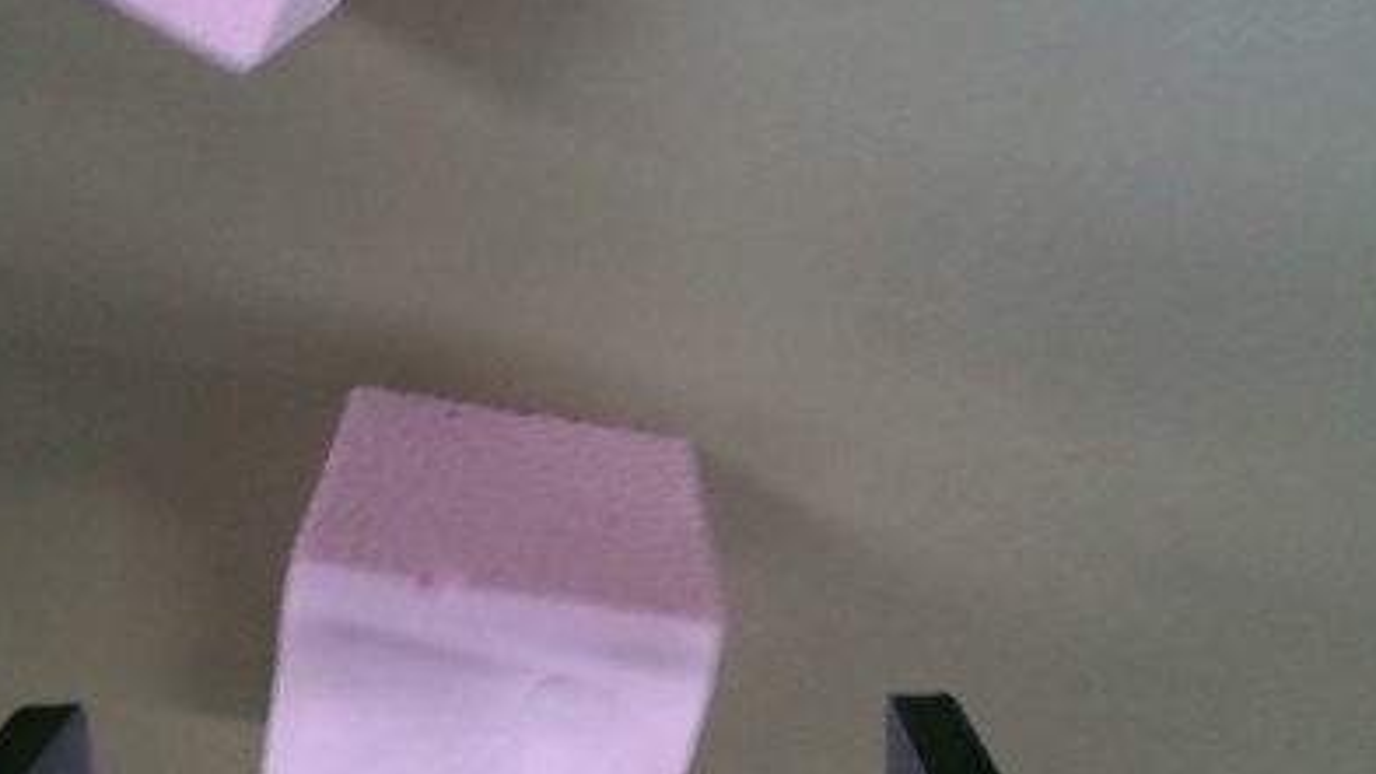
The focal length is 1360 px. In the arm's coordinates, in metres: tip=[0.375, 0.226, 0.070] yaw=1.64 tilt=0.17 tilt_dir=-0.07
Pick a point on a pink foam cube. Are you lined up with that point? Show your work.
Pink foam cube: pixel (488, 730)
Spot straight below the gripper: (503, 632)
Gap right in the image ≈ -0.002 m
Gap up in the image ≈ -0.015 m
Image right, in the arm's axes = (cos(yaw), sin(yaw)) = (cos(1.64), sin(1.64)) = (-0.069, 0.998)
Image up, in the arm's axes = (-sin(yaw), cos(yaw)) = (-0.998, -0.069)
Move = gap right × image right + gap up × image up = -0.002 × (-0.069, 0.998) + (-0.015) × (-0.998, -0.069) = (0.015, -0.001) m
Target = tip + move = (0.375, 0.226) + (0.015, -0.001) = (0.390, 0.225) m
Distance to move = √(0.015² + (-0.001)²) = 0.015 m
Lined up (within 0.02 m)? 0.015 < 0.02, so yes
